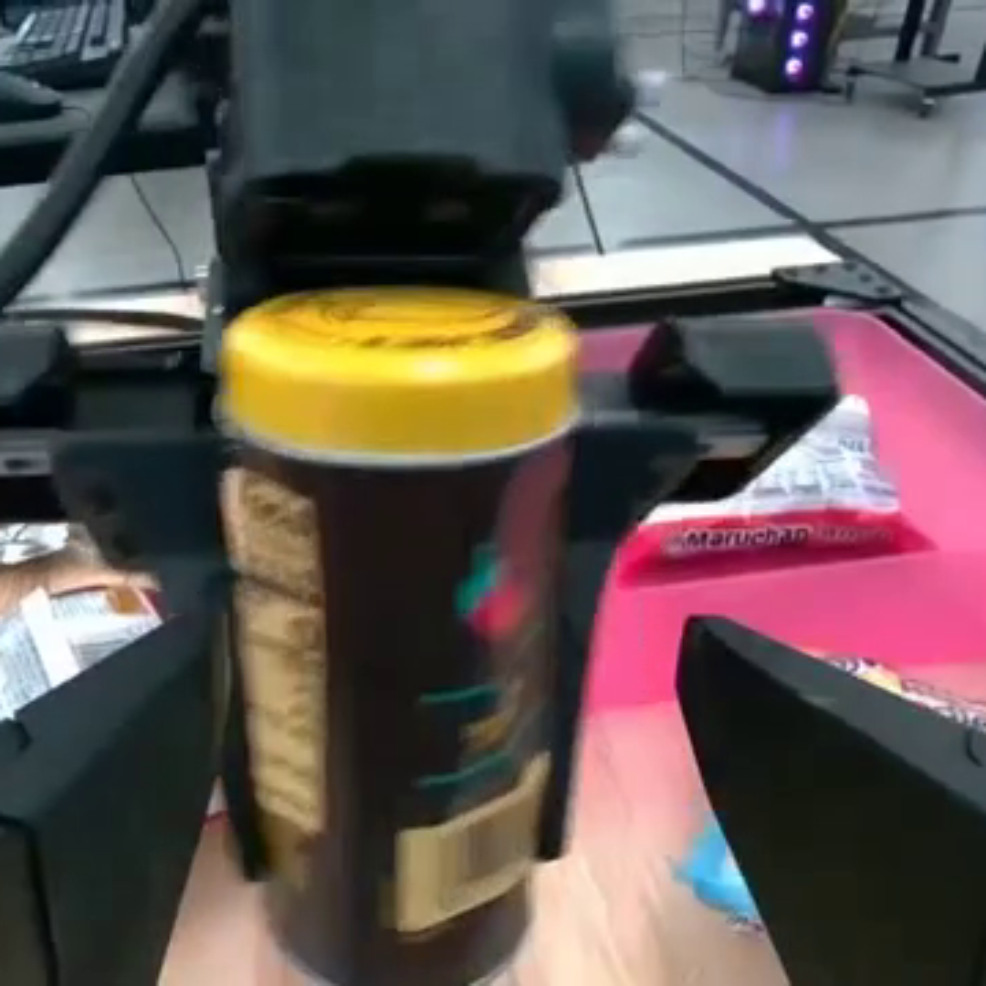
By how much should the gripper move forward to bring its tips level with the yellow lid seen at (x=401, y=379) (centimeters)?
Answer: 0.7
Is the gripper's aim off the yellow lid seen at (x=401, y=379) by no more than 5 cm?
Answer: Yes
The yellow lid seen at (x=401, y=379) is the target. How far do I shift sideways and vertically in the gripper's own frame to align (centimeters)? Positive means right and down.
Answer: [-0.8, -3.2]
